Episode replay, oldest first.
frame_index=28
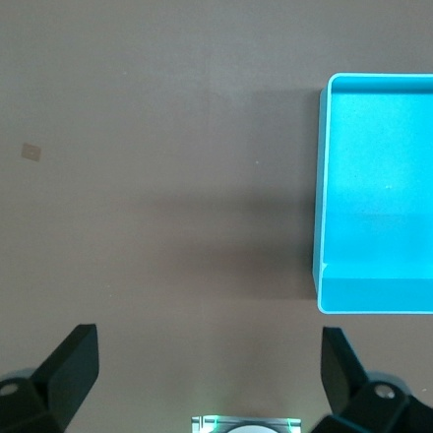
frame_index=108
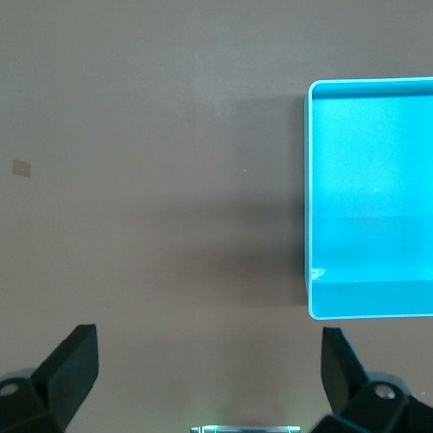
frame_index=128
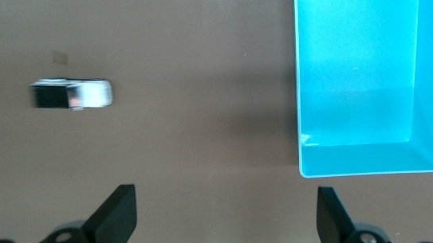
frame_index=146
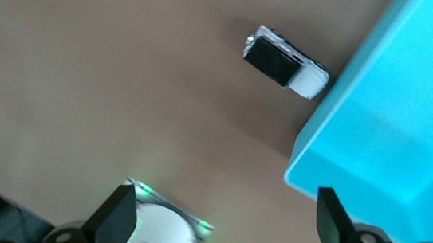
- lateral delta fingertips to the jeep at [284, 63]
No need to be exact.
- 59 millimeters to the right
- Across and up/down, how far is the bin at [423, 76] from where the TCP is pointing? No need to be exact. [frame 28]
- 240 millimeters to the right / 172 millimeters up
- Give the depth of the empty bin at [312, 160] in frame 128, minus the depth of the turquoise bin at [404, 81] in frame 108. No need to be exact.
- 82 millimeters
